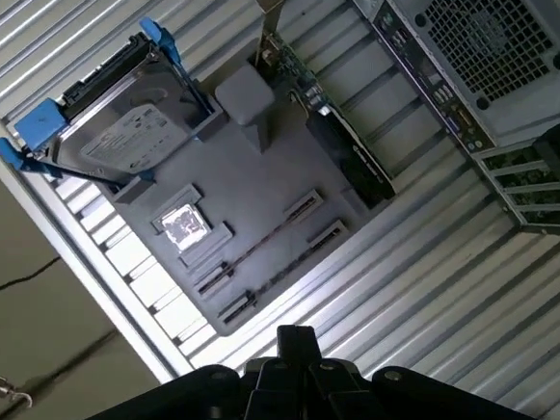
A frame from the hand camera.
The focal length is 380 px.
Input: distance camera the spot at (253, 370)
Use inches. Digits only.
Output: 4.9
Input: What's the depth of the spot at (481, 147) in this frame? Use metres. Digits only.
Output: 0.340
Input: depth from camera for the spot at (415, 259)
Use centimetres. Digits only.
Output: 37.5
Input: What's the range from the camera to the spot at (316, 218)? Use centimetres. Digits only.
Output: 36.5
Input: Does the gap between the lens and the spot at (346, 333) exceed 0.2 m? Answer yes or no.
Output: yes
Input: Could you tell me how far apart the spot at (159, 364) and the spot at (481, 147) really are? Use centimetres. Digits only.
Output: 36.4
